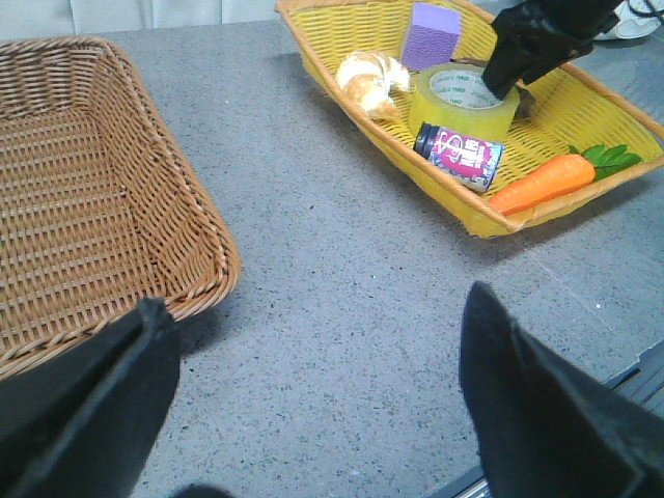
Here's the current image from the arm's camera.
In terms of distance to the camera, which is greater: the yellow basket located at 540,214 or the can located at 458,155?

can

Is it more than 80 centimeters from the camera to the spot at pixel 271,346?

no

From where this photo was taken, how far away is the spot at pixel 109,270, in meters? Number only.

0.356

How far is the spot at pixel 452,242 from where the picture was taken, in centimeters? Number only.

44.9

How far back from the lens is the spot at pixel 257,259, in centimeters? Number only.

40.3

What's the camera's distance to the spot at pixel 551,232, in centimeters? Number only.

47.9

